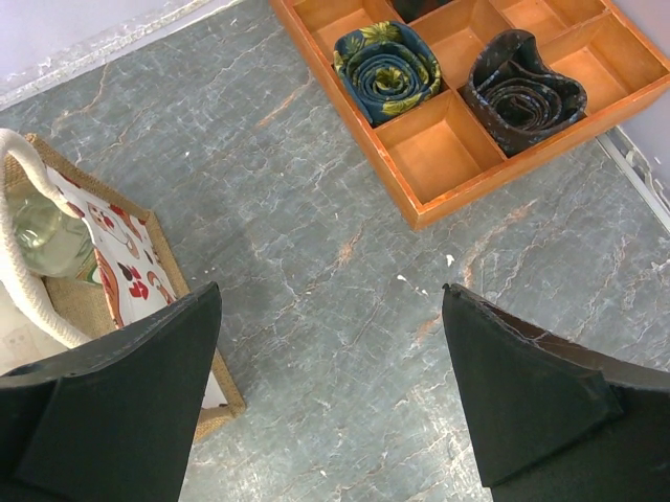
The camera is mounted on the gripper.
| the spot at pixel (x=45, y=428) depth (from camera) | 6.5 centimetres. |
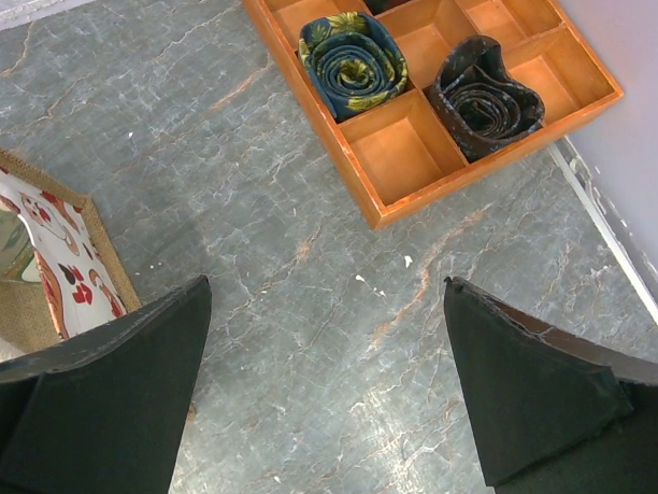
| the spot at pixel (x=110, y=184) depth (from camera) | 38.7 centimetres. |
